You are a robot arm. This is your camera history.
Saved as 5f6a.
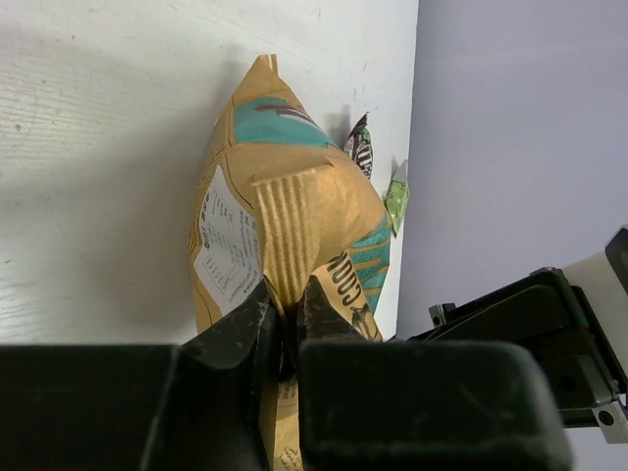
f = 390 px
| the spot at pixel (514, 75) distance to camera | 57 centimeters |
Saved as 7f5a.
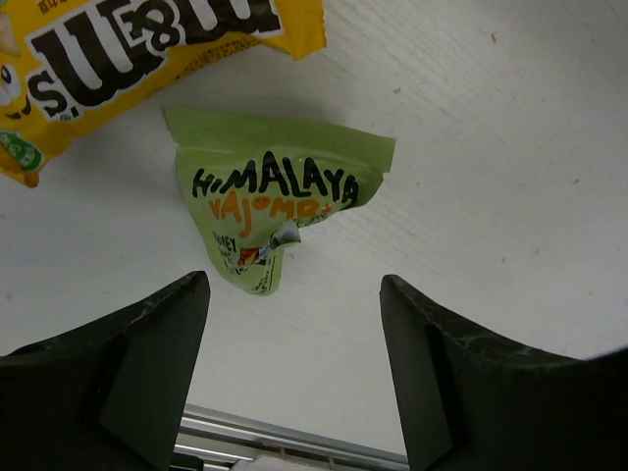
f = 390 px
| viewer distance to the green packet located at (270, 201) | 15 centimeters |
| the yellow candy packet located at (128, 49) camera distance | 11 centimeters |
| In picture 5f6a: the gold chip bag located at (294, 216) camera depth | 12 centimeters |
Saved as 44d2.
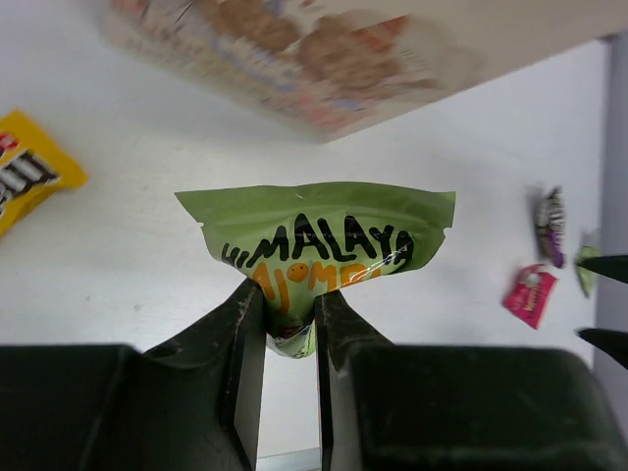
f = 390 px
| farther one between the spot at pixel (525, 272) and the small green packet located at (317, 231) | The spot at pixel (525, 272) |
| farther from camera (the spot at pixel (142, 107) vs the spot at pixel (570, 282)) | The spot at pixel (570, 282) |
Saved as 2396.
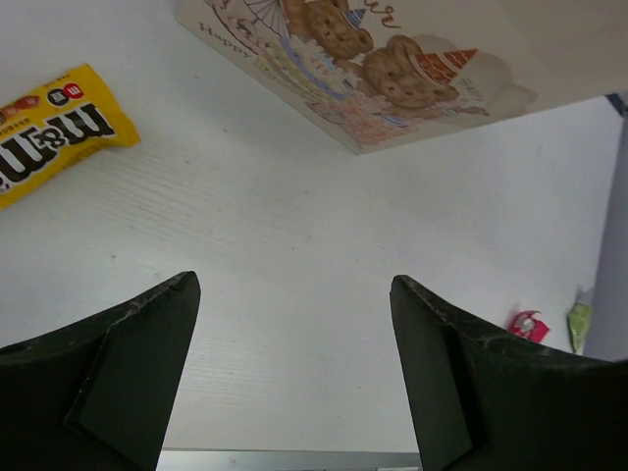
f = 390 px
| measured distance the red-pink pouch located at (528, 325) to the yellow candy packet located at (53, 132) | 63 centimeters |
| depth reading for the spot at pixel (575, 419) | 5 centimeters |
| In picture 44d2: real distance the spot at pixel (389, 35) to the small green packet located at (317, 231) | 12 centimeters |
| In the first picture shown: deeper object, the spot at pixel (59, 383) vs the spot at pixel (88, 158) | The spot at pixel (88, 158) |
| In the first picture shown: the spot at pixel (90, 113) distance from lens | 22 centimeters |
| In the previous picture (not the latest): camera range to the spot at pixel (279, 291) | 13 centimeters |
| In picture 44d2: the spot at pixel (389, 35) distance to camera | 20 centimeters |
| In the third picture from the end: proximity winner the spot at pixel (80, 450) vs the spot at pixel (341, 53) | The spot at pixel (80, 450) |
